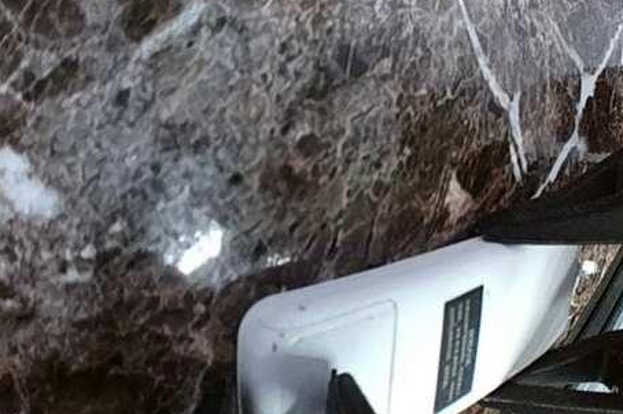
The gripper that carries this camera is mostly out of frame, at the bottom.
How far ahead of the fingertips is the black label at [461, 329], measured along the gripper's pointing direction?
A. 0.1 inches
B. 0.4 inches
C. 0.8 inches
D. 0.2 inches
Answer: C
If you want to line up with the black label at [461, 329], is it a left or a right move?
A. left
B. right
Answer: B
